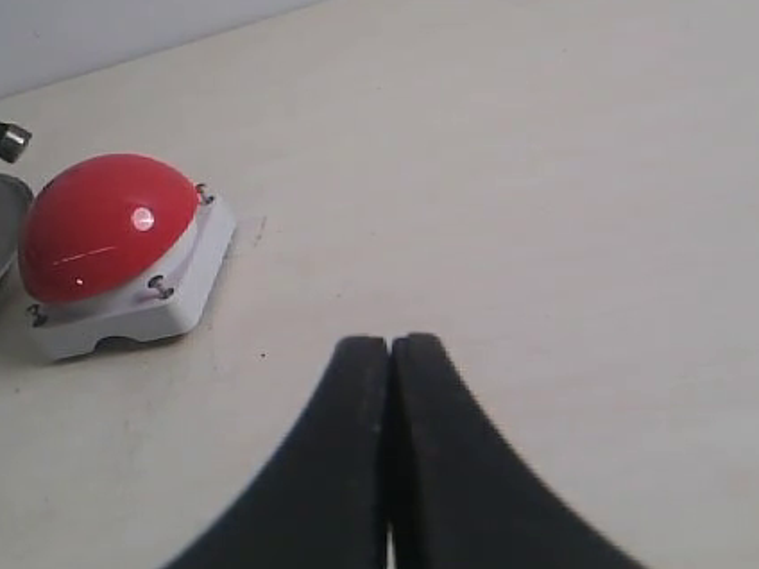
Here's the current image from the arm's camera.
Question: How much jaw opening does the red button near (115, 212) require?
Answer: I'd put it at 8.9 cm.

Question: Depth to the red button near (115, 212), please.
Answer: Roughly 42.2 cm.

